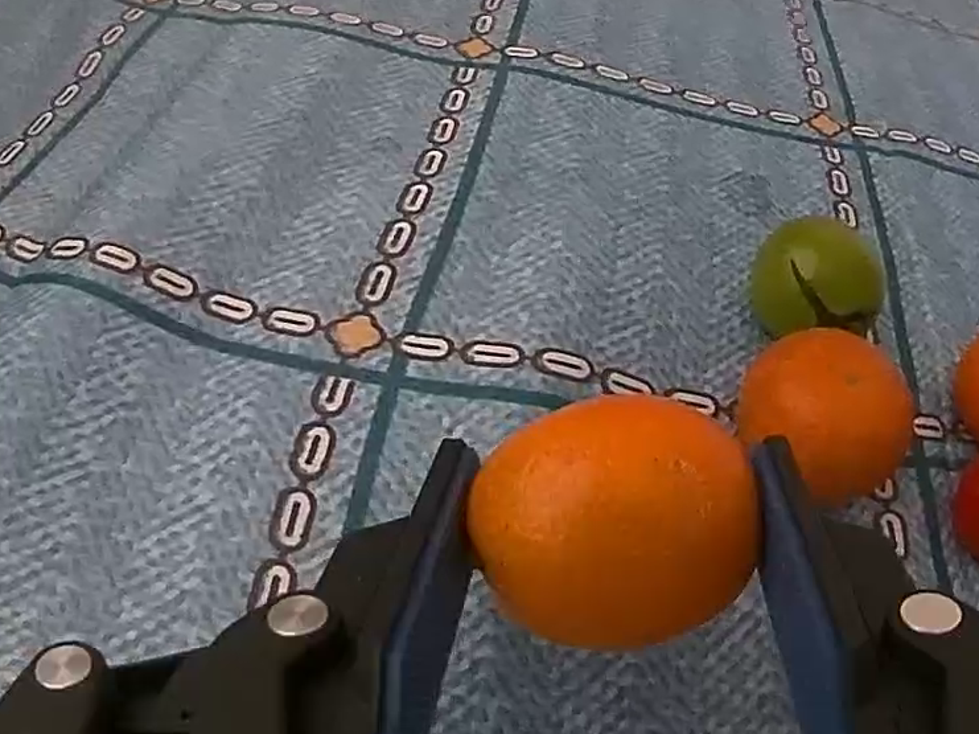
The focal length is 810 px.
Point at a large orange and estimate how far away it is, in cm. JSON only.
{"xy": [611, 515], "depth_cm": 9.8}
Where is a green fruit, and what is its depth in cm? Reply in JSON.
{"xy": [817, 277], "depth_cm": 19.1}
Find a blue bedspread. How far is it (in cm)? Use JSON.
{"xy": [317, 151], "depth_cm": 21.7}
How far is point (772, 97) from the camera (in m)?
0.29
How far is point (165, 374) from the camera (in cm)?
15.7
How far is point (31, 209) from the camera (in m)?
0.18
